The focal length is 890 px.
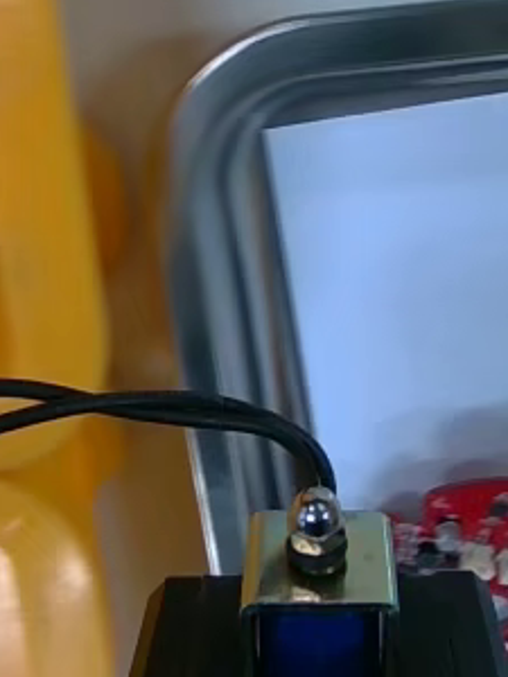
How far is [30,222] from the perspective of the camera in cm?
15.0

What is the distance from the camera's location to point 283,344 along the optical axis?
0.23m

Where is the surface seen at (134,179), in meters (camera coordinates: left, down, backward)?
(0.029, -0.039, -0.218)

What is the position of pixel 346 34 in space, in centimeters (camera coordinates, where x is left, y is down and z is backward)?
(-1.9, -6.1, -17.3)

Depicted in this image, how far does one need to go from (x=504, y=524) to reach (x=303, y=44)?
0.14 meters

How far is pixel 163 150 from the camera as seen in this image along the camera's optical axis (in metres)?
0.18

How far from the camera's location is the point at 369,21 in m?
0.17

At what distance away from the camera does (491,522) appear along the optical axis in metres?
0.24

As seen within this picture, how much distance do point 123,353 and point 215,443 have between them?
3.7cm

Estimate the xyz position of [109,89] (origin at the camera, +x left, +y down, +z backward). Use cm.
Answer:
(3.4, -5.9, -20.7)

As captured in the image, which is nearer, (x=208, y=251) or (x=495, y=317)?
(x=208, y=251)

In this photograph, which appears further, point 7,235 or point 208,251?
point 208,251

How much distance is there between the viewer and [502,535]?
0.809ft

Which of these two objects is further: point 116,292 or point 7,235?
point 116,292

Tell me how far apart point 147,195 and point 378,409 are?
0.277 ft

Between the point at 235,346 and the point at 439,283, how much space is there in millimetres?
55

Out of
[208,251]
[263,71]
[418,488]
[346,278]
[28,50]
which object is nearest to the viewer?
[28,50]

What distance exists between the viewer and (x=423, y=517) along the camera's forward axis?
24.5 centimetres

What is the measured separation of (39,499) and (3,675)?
0.14 m

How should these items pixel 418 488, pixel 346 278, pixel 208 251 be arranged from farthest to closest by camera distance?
pixel 418 488, pixel 346 278, pixel 208 251

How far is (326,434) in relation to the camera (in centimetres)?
24.8

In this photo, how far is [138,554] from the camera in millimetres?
268

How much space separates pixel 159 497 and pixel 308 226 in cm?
9.0
